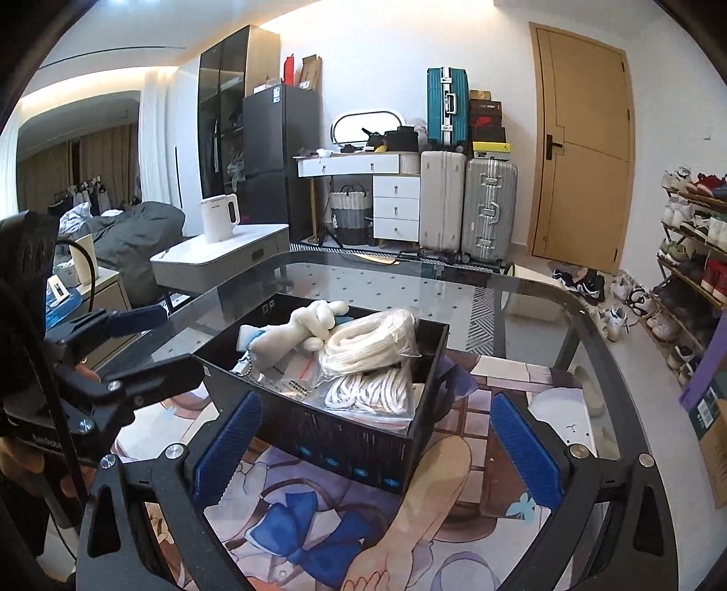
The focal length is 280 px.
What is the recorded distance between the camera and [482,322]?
0.412 metres

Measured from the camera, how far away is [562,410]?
0.223 metres

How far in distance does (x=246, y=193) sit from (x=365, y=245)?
4.171 ft

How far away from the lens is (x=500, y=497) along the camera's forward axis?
15.8 centimetres

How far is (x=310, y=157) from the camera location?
1889mm

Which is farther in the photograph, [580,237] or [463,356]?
[580,237]

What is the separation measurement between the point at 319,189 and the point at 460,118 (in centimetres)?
138.3

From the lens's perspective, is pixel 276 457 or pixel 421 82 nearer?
pixel 276 457

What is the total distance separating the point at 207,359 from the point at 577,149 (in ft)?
8.403

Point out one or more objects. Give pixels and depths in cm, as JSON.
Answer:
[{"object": "printed cartoon mat", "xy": [317, 522], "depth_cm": 14.6}]

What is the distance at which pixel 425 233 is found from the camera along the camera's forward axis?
1896mm

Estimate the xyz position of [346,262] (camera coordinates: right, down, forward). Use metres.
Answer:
(-0.070, -0.119, 0.628)

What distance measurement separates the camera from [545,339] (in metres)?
0.351

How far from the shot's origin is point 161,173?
7.686 ft

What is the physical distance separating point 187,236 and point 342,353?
3.530 meters

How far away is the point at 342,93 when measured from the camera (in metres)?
1.907

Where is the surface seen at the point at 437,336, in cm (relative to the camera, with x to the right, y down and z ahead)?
(5.1, 1.8, 23.0)

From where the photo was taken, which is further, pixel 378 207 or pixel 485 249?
pixel 378 207
